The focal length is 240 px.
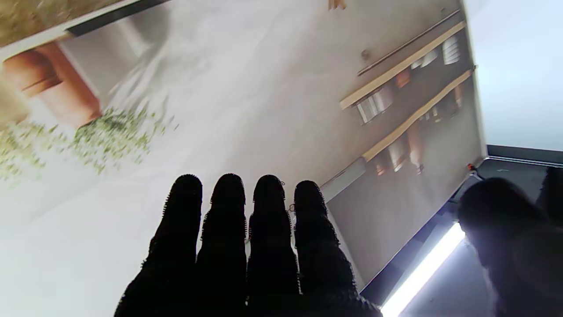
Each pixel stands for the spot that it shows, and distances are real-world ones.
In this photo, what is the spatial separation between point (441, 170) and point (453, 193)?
182 mm

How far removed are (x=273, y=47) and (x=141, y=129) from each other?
15.65 inches

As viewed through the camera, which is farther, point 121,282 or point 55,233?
point 121,282

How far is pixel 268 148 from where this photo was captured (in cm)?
68.8

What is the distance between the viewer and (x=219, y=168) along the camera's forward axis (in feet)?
2.13

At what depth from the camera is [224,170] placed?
65.5 cm

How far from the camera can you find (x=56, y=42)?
453 mm

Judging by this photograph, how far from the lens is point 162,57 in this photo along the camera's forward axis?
1.782 feet

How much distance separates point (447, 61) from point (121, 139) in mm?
1147

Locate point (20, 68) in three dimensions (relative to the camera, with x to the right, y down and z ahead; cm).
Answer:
(-47.1, -16.5, 43.7)

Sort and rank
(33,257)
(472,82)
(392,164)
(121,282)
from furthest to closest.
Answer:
(472,82) > (392,164) > (121,282) > (33,257)

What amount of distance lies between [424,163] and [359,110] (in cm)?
43.2

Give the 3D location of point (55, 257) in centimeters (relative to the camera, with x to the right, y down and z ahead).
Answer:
(-47.6, 21.8, 51.6)

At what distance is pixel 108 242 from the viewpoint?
561 mm

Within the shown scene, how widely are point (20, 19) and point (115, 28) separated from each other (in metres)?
0.19

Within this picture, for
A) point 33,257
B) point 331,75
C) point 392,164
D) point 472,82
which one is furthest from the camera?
point 472,82

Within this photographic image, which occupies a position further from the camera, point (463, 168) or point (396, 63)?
point (463, 168)

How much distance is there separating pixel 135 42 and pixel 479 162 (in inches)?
60.14

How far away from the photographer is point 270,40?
648 mm

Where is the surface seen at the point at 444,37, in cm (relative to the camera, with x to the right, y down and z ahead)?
(64.5, -45.2, 89.9)

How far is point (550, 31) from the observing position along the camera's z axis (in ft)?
2.98

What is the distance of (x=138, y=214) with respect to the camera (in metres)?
0.58

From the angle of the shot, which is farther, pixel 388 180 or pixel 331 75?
pixel 388 180
